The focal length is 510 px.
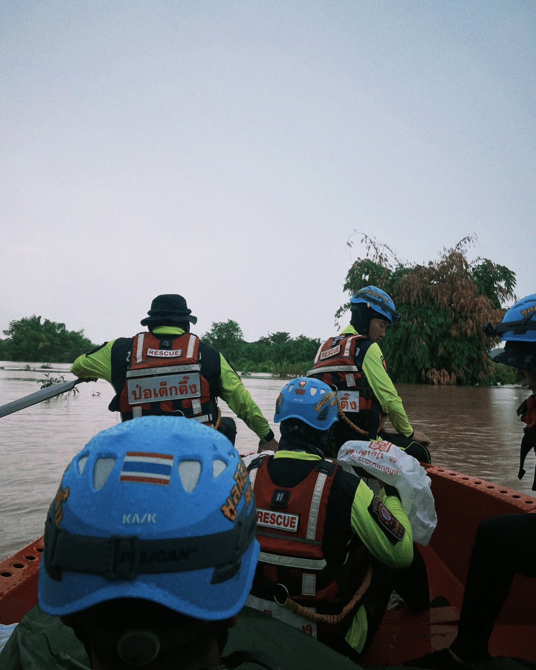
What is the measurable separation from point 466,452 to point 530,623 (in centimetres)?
509

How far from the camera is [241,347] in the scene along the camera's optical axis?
7594 cm

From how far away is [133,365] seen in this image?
11.6 ft

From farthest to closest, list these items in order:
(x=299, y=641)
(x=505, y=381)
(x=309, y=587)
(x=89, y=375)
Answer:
(x=505, y=381) > (x=89, y=375) > (x=309, y=587) > (x=299, y=641)

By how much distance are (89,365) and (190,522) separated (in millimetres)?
2897

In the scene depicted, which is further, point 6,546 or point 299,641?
point 6,546

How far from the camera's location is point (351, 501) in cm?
201

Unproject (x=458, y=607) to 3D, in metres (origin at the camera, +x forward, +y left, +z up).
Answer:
(3.12, -1.17, -1.67)

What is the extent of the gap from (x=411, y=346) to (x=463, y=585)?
875 inches

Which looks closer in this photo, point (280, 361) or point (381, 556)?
point (381, 556)

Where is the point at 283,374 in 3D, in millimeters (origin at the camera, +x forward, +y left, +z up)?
(36031, -1120, -2792)

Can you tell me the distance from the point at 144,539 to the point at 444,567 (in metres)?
3.23

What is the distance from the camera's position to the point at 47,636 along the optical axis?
4.27 feet

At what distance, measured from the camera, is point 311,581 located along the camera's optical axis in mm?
2004

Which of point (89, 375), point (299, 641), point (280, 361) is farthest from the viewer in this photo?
point (280, 361)

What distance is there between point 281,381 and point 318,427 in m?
27.0

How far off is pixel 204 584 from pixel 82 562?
0.77ft

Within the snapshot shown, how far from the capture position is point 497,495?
9.89ft

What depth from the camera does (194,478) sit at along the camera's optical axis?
1034mm

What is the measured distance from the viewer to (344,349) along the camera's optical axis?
13.2ft

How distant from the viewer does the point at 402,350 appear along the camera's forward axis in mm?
25328

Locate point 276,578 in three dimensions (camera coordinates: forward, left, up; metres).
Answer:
(2.03, -0.03, -0.97)

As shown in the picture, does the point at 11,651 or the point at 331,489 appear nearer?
the point at 11,651
